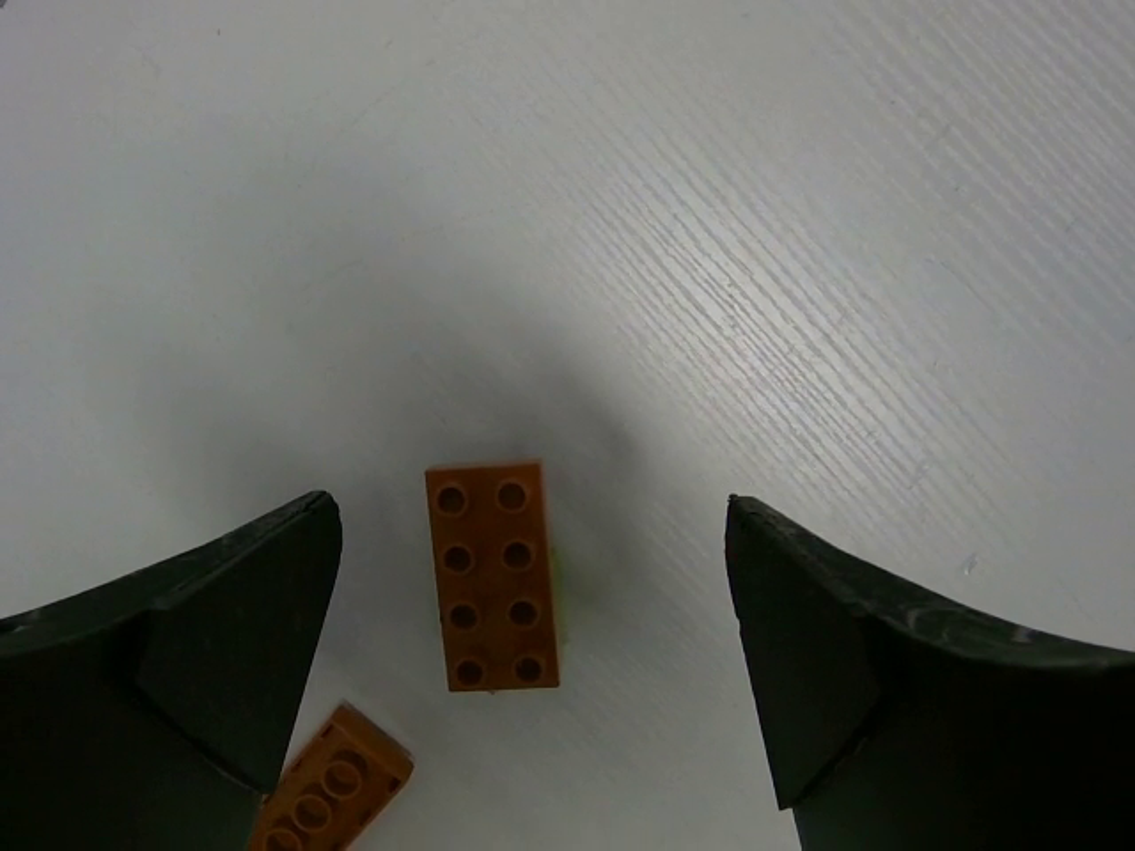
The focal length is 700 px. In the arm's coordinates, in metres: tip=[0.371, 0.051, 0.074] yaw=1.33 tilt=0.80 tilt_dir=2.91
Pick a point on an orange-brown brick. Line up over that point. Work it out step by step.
Orange-brown brick: pixel (486, 509)
Where the gripper would land: (536, 484)
Gap right in the picture ≈ -0.014 m
Gap up in the picture ≈ -0.006 m
Picture right, in the arm's axes = (cos(yaw), sin(yaw)) = (cos(1.33), sin(1.33)) = (0.238, 0.971)
Picture up, in the arm's axes = (-sin(yaw), cos(yaw)) = (-0.971, 0.238)
Move = gap right × picture right + gap up × picture up = -0.014 × (0.238, 0.971) + (-0.006) × (-0.971, 0.238) = (0.002, -0.015) m
New position = tip + move = (0.371, 0.051) + (0.002, -0.015) = (0.373, 0.036) m
Length of the move = √(0.002² + (-0.015)²) = 0.015 m
Lined up already (within 0.02 m)? 0.015 < 0.02, so yes
